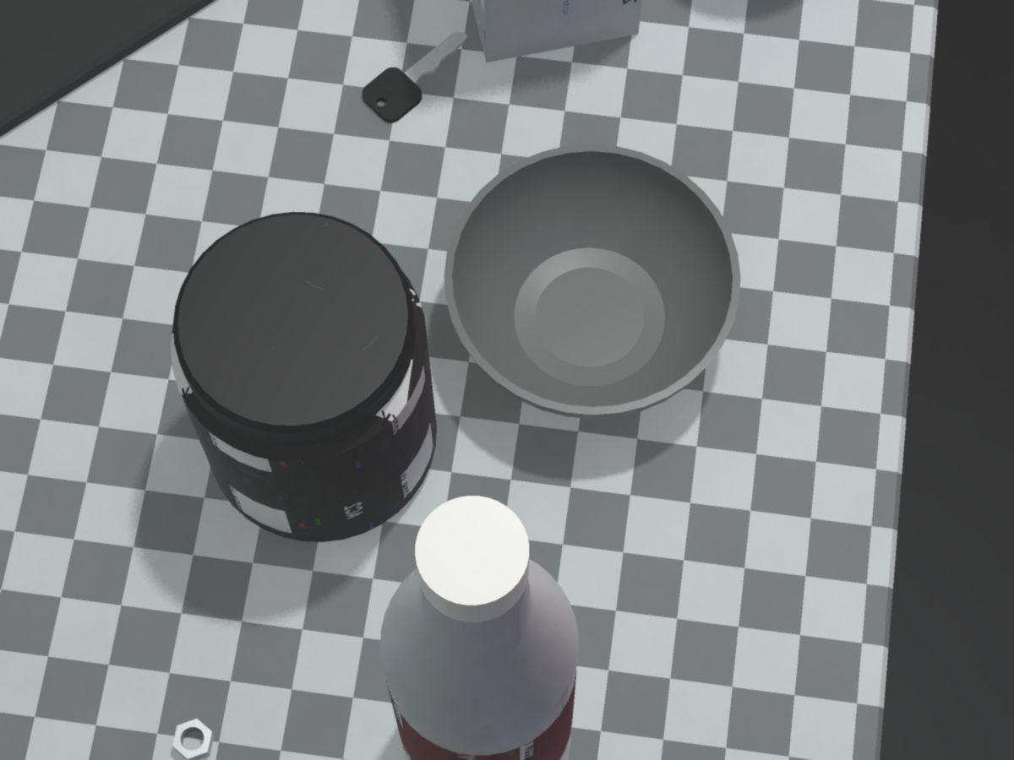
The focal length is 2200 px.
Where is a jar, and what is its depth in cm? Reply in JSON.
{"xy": [306, 375], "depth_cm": 72.1}
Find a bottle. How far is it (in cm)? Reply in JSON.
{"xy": [480, 643], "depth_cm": 60.7}
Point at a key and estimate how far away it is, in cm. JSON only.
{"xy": [404, 84], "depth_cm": 88.8}
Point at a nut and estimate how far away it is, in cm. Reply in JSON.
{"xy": [190, 728], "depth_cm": 79.0}
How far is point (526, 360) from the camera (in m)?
0.840
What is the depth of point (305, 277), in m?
0.734
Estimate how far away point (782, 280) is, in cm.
85.8
